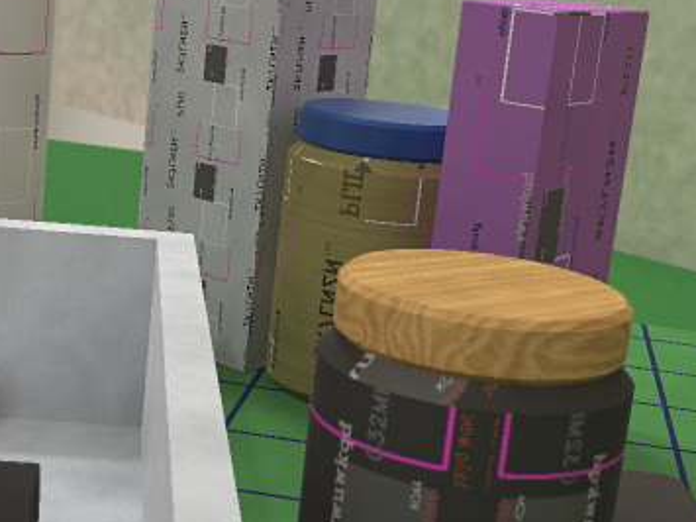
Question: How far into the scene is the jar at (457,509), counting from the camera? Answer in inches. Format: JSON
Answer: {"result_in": 13.2}

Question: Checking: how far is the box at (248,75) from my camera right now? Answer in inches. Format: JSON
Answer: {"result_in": 24.8}

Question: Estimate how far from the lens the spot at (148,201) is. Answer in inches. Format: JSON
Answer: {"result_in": 26.5}

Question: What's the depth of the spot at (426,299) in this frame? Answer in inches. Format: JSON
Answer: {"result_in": 13.4}

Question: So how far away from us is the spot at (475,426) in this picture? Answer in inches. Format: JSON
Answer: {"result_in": 13.0}

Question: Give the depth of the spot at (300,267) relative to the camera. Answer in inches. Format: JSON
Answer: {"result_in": 23.9}

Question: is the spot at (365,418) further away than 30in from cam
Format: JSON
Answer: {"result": false}

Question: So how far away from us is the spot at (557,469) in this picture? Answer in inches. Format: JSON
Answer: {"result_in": 13.3}

